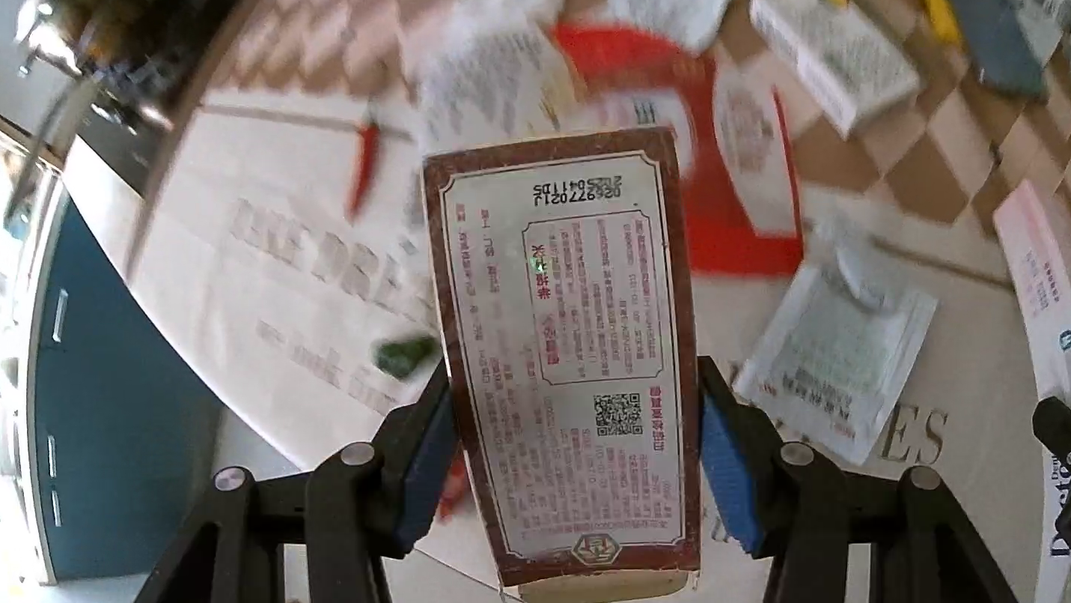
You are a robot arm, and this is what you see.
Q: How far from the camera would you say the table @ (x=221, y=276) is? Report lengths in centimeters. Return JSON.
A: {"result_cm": 31.1}
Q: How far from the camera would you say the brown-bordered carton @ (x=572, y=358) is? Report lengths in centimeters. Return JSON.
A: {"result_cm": 10.0}
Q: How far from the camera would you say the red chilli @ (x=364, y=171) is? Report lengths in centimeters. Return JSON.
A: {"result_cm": 29.9}
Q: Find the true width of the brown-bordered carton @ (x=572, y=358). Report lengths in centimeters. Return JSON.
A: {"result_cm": 5.6}
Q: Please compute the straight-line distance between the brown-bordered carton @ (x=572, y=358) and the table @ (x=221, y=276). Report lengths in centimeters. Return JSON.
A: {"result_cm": 37.4}
